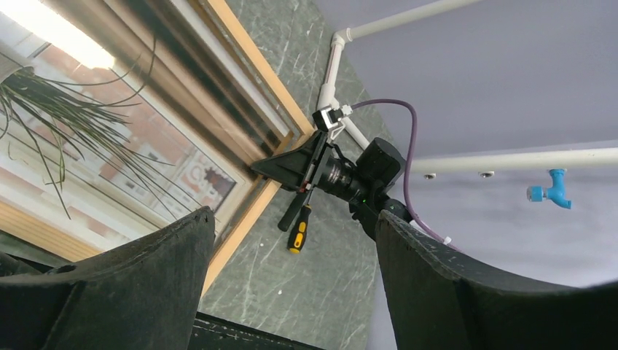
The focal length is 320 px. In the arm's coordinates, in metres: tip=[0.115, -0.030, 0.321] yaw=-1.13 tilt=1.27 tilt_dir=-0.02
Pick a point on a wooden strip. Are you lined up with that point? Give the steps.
Wooden strip: pixel (303, 125)
Spot straight below the gripper: (58, 214)
Gap right in the picture ≈ 0.322 m
Gap up in the picture ≈ 0.165 m
Picture right, in the arm's axes = (cos(yaw), sin(yaw)) = (cos(-1.13), sin(-1.13)) = (0.427, -0.904)
Picture up, in the arm's axes = (-sin(yaw), cos(yaw)) = (0.904, 0.427)
Move = gap right × picture right + gap up × picture up = 0.322 × (0.427, -0.904) + 0.165 × (0.904, 0.427) = (0.287, -0.221) m
New position = tip + move = (0.115, -0.030) + (0.287, -0.221) = (0.402, -0.251) m
Distance to move = √(0.287² + (-0.221)²) = 0.362 m
Lined up (within 0.02 m)? 0.362 ≥ 0.02, so no
